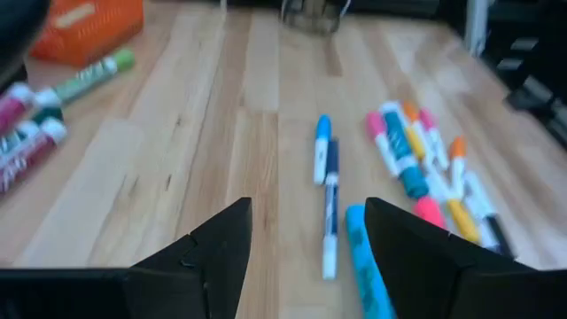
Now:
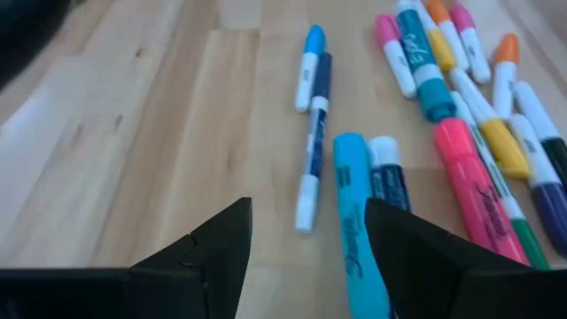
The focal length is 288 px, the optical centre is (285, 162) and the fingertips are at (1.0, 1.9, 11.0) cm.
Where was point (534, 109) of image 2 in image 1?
[479, 192]
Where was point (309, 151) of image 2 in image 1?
[329, 217]
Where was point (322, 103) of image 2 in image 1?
[334, 178]
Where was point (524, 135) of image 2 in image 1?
[474, 211]
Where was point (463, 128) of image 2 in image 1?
[434, 204]
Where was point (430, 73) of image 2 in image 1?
[410, 162]
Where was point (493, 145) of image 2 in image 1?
[455, 218]
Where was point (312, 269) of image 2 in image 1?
[337, 308]
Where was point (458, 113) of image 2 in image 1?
[430, 193]
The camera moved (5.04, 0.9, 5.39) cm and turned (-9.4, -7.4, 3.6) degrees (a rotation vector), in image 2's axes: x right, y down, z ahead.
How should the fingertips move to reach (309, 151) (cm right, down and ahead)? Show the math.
In image 1: (329, 217)
Lens distortion: small
Without the rotation = (329, 217) rotated by (9.4, 7.4, -3.6) degrees = (369, 166)
Shift in x = 369 - 309 = 60 px
Pixels from centre = 369 - 285 = 84 px
Depth = (focal length * move right - pixels from centre * move ahead) / shift = (288 * 5.04 - 84 * 5.39) / 60 = (1451.52 - 452.76) / 60 = 998.76 / 60 = 16.6 cm
Right of the camera = (x - centre x) * depth / focal length = (309 - 285) * 16.6 / 288 = 1.4 cm
Down from the camera = (y - centre y) * depth / focal length = (151 - 162) * 16.6 / 288 = -0.6 cm
From the fingertips = (right, down, depth) - fingertips = (1.4, -0.6, 16.6) - (1.0, 1.9, 11.0) = (0.4, -2.5, 5.6) cm
If I closed now, would that point be between the fingertips? no
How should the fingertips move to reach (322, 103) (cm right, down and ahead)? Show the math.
In image 1: (334, 178)
Lens distortion: small
Without the rotation = (334, 178) rotated by (9.4, 7.4, -3.6) degrees = (373, 126)
Shift in x = 373 - 322 = 51 px
Pixels from centre = 373 - 285 = 88 px
Depth = (focal length * move right - pixels from centre * move ahead) / shift = (288 * 5.04 - 88 * 5.39) / 51 = (1451.52 - 474.32) / 51 = 977.2 / 51 = 19.2 cm
Right of the camera = (x - centre x) * depth / focal length = (322 - 285) * 19.2 / 288 = 2.5 cm
Down from the camera = (y - centre y) * depth / focal length = (103 - 162) * 19.2 / 288 = -3.9 cm
From the fingertips = (right, down, depth) - fingertips = (2.5, -3.9, 19.2) - (1.0, 1.9, 11.0) = (1.5, -5.8, 8.2) cm
If I closed now, would that point be between the fingertips? no
